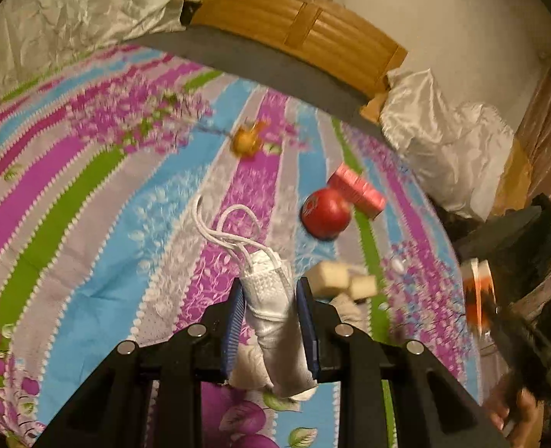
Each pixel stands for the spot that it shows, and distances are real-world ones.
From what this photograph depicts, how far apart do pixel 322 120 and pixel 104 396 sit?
842 mm

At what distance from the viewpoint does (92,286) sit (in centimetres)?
17.6

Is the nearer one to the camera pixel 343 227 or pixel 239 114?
pixel 343 227

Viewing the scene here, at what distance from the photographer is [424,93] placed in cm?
108.5

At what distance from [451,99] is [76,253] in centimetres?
231.8

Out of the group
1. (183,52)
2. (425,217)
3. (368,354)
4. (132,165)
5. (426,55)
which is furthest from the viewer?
(426,55)

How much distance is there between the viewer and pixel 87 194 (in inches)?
9.06

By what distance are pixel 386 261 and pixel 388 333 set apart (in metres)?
0.147

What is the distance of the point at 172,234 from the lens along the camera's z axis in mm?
256

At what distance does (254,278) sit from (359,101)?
58.81 inches

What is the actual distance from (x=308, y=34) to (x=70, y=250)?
176.1 cm

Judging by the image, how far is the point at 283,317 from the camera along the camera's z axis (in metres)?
0.109

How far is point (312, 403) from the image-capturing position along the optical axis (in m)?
0.200

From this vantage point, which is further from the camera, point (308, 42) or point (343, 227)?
point (308, 42)

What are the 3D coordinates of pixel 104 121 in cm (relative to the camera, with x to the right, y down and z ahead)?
(-31.3, -19.0, 31.9)

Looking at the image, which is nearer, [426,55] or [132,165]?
[132,165]

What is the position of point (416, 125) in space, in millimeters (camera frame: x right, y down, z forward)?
(788, -555, 1068)

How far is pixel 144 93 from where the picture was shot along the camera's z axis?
16.64 inches

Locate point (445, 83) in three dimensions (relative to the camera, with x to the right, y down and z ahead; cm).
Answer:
(137.4, -114.9, 127.8)

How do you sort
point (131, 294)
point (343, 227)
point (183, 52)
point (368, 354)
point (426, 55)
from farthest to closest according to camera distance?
point (426, 55) > point (183, 52) > point (343, 227) > point (131, 294) > point (368, 354)

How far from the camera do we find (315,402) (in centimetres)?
20.1

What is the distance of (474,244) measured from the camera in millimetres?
981

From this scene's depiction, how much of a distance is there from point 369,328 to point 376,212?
261 millimetres
